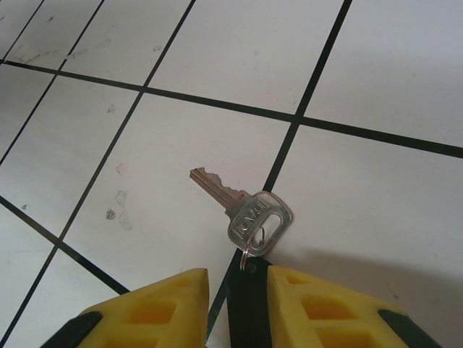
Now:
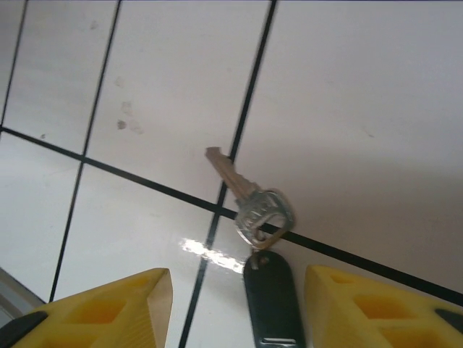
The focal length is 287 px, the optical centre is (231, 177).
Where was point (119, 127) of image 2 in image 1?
[108, 216]
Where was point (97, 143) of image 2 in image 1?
[79, 228]
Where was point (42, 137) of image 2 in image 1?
[23, 208]
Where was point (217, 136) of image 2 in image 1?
[212, 253]
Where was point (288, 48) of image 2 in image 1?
[303, 174]
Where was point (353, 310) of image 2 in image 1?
on the gripper
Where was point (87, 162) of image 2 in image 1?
[62, 247]
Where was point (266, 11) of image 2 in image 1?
[284, 133]
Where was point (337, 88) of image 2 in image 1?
[354, 228]
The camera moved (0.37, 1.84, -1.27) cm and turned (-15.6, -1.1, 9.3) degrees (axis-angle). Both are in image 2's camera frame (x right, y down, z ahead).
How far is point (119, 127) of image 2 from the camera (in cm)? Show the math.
Same point in image 1: (108, 216)
Lens distortion: small
With the camera's turn undone = (108, 216) rotated by (15.6, 1.1, -9.3) degrees = (117, 156)
Disparity in y = 156 - 127 = 29 px
Pixels from centre = 156 - 177 = -21 px
Depth = (focal length * move down - pixels from centre * move ahead) / disparity = (287 * 1.84 - (-21) * (-1.27)) / 29 = (528.08 - 26.67) / 29 = 501.41 / 29 = 17.3 cm
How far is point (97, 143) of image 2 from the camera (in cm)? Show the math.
Same point in image 1: (79, 228)
Lens distortion: small
With the camera's turn undone = (79, 228) rotated by (15.6, 1.1, -9.3) degrees = (93, 172)
Disparity in y = 172 - 143 = 29 px
Pixels from centre = 172 - 177 = -5 px
Depth = (focal length * move down - pixels from centre * move ahead) / disparity = (287 * 1.84 - (-5) * (-1.27)) / 29 = (528.08 - 6.35) / 29 = 521.73 / 29 = 18.0 cm
